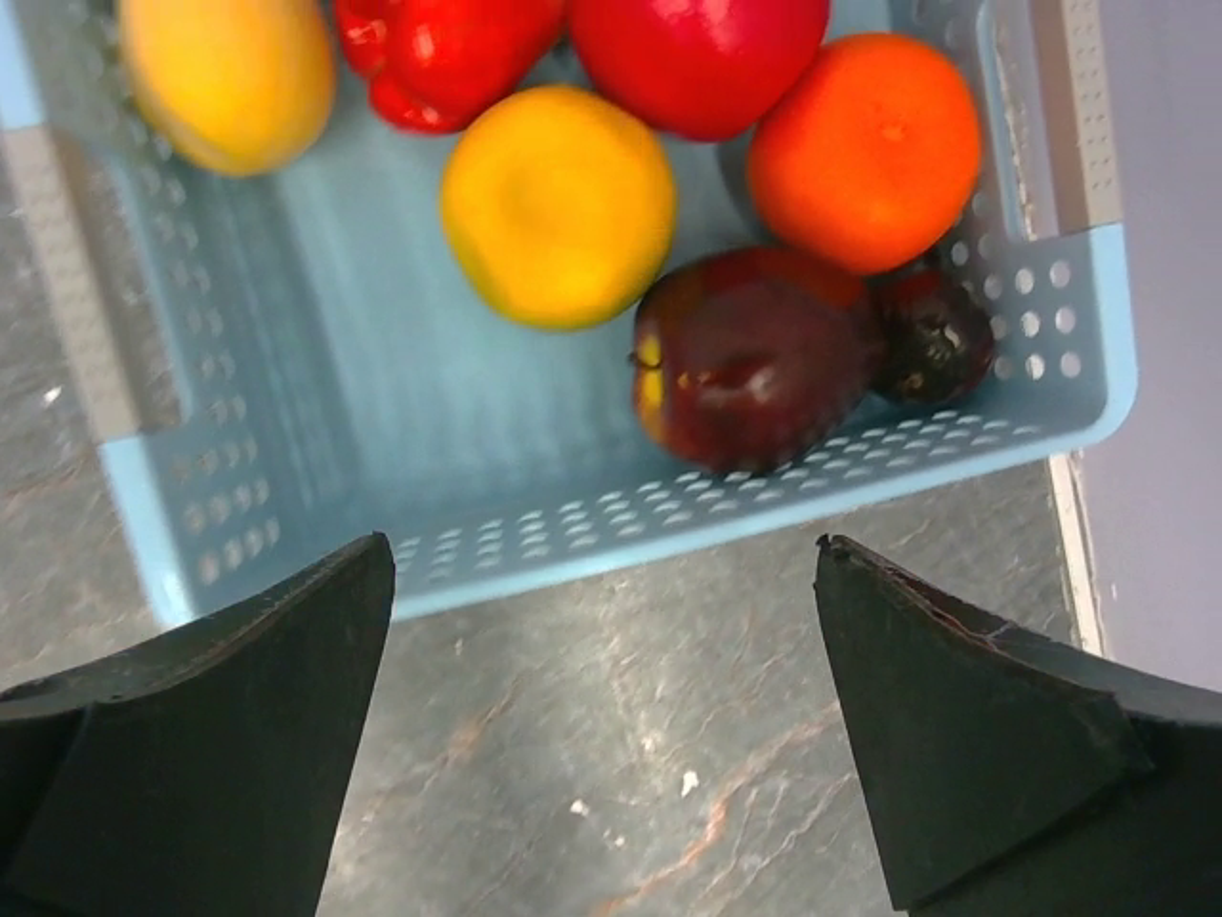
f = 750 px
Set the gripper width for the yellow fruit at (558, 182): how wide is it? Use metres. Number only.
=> 0.073
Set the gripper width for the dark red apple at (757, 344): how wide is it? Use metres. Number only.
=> 0.082
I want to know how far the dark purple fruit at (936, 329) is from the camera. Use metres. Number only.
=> 0.256
